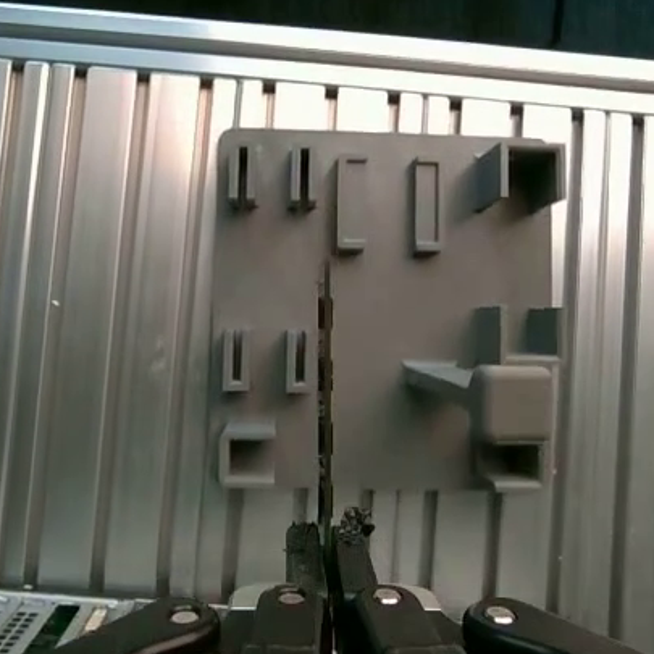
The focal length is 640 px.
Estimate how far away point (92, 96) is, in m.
0.40
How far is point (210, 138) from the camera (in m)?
0.40
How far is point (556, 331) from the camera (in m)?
0.36
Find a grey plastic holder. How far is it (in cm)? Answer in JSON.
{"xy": [431, 226], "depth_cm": 38.4}
